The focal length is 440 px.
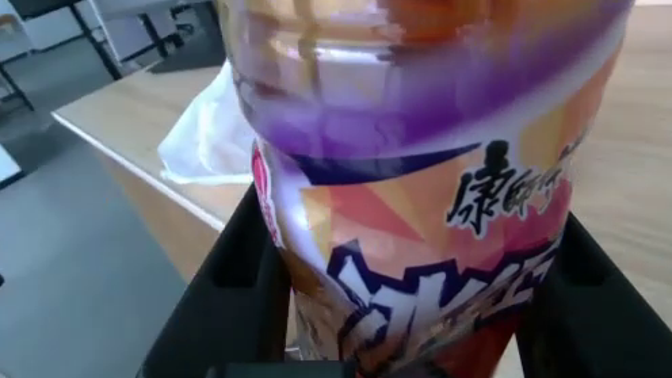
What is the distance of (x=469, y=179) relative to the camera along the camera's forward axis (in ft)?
0.203

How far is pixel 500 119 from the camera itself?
0.058m

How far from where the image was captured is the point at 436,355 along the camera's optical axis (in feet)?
0.266

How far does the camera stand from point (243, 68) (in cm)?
6.6

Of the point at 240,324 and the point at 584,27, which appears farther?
the point at 240,324

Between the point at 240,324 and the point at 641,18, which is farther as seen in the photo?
the point at 641,18

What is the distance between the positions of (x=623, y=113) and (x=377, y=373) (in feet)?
1.172

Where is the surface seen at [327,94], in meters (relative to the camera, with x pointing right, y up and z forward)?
(-0.001, 0.012, 0.058)

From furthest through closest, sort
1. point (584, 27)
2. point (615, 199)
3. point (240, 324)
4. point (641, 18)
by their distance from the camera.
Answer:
point (641, 18) > point (615, 199) > point (240, 324) > point (584, 27)

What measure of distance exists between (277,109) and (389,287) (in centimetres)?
3.3

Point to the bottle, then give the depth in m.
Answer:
(430, 159), 0.060 m

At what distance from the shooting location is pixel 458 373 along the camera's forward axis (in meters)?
0.086

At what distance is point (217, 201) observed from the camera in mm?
444

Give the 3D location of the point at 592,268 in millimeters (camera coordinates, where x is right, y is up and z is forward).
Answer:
(49, -15, 81)

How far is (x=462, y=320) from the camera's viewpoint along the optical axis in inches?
3.01

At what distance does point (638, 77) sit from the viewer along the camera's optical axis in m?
0.373
